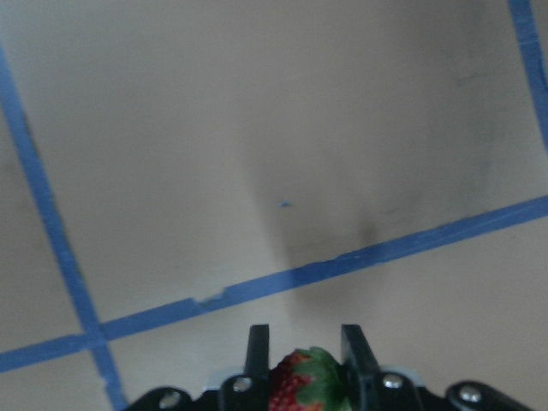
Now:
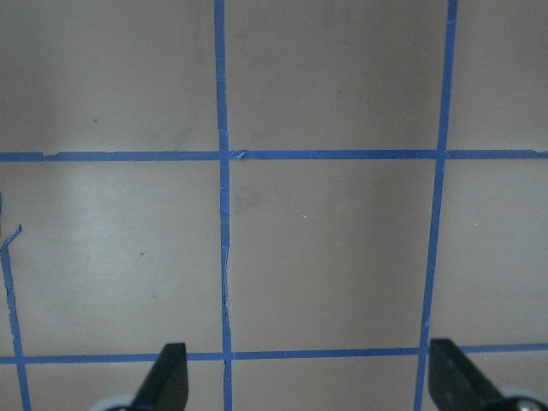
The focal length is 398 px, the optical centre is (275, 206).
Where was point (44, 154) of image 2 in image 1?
[194, 299]
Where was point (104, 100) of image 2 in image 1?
[291, 155]
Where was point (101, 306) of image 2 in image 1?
out of view
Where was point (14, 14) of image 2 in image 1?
[76, 33]
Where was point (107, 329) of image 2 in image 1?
out of view
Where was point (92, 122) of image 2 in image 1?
[277, 208]
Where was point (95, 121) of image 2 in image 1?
[282, 203]
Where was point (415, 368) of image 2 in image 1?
out of view
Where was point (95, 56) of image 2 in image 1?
[256, 70]
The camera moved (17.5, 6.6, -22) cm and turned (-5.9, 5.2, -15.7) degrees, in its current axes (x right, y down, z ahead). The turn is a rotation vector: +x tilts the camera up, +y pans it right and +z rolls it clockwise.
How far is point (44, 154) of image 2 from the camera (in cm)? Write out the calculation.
In image 1: (194, 299)
Lens distortion: small
With the camera's turn undone = (194, 299) rotated by (5.9, -5.2, 15.7) degrees = (141, 229)
Parallax in x = 141 − 44 = 97 px
Pixels from centre = 141 − 275 = -134 px
Depth = (focal length × move right − pixels from centre × move ahead) ÷ parallax = (398 × 17.5 − (-134) × (-22)) ÷ 97 = (6965 − 2948) ÷ 97 = 4017 ÷ 97 = 41.4 cm
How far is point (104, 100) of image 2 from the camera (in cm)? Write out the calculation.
In image 1: (291, 155)
Lens distortion: small
With the camera's turn undone = (291, 155) rotated by (5.9, -5.2, 15.7) degrees = (274, 115)
Parallax in x = 274 − 104 = 170 px
Pixels from centre = 274 − 275 = -1 px
Depth = (focal length × move right − pixels from centre × move ahead) ÷ parallax = (398 × 17.5 − (-1) × (-22)) ÷ 170 = (6965 − 22) ÷ 170 = 6943 ÷ 170 = 40.8 cm
